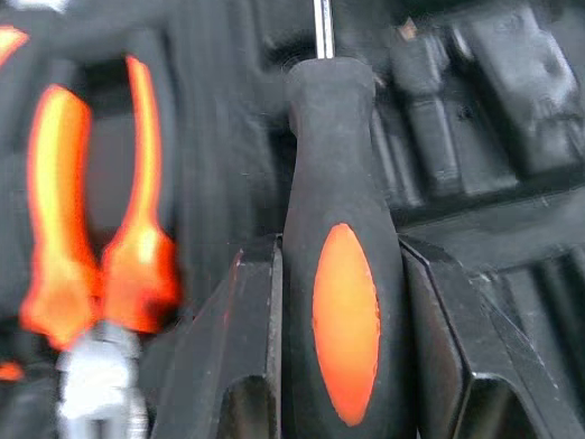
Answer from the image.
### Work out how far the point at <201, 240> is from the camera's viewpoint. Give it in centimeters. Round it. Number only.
11

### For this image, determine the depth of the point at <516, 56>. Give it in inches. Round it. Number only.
5

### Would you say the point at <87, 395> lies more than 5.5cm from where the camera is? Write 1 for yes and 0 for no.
1

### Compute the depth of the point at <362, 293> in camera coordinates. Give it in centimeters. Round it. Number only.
7

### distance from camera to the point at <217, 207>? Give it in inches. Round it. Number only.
5

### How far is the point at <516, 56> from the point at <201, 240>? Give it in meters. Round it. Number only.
0.10

